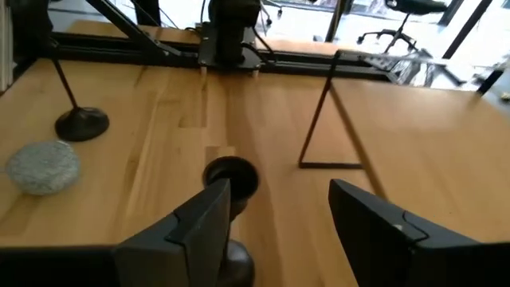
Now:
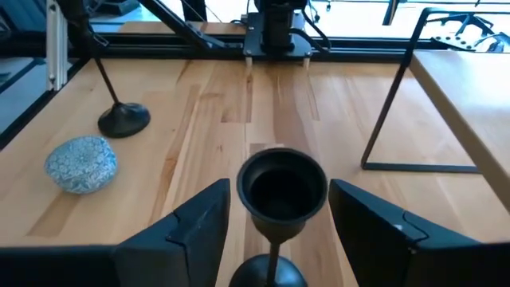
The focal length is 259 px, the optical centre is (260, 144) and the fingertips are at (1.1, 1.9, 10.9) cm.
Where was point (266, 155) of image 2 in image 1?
[223, 162]
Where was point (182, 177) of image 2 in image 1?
[144, 177]
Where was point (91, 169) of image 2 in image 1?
[55, 172]
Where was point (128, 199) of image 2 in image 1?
[92, 199]
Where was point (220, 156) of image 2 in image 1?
[178, 158]
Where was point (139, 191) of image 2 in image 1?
[102, 191]
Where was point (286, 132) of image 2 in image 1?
[236, 136]
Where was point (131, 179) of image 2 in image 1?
[94, 180]
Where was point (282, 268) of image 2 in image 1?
[234, 247]
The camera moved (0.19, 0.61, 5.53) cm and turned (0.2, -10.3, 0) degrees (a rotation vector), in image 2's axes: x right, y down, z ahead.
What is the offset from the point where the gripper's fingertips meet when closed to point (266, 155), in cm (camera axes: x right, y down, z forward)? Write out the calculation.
Match in image 1: (223, 162)
Lens distortion: small
Corrected for the turn = (223, 162) rotated by (-0.2, 10.3, 0) degrees = (270, 163)
Shift in y = 163 - 155 = 8 px, too small to triangulate
Estimated depth ~ 10.1 cm
Right of the camera = (x - centre x) * depth / focal length = (266 - 260) * 10.1 / 259 = 0.2 cm
Down from the camera = (y - centre y) * depth / focal length = (155 - 144) * 10.1 / 259 = 0.4 cm
Offset = (right, down, depth) - fingertips = (0.2, 0.4, 10.1) - (1.1, 1.9, 10.9) = (-0.9, -1.5, -0.8) cm
Between the fingers? maybe
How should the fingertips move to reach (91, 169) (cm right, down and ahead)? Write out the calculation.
Match in image 1: (55, 172)
Lens distortion: small
Corrected for the turn = (55, 172) rotated by (-0.2, 10.3, 0) degrees = (122, 170)
Shift in x = 122 - 91 = 31 px
Pixels from centre = 122 - 260 = -138 px
Depth = (focal length * move right - pixels from centre * move ahead) / shift = (259 * 0.19 - (-138) * 5.53) / 31 = (49.21 - (-763.14)) / 31 = 812.35 / 31 = 26.2 cm
Right of the camera ~ -17.3 cm
Down from the camera ~ 2.6 cm
Offset = (right, down, depth) - fingertips = (-17.3, 2.6, 26.2) - (1.1, 1.9, 10.9) = (-18.4, 0.7, 15.3) cm
Between the fingers? no
